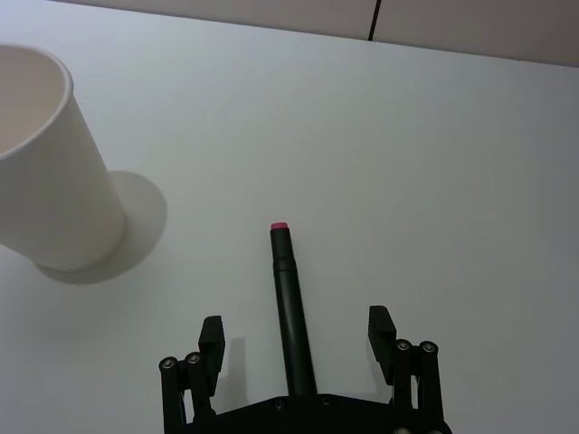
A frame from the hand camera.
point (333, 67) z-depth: 360 mm.
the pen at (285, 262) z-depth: 230 mm.
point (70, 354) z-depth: 209 mm.
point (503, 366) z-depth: 215 mm.
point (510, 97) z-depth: 340 mm.
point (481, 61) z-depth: 366 mm.
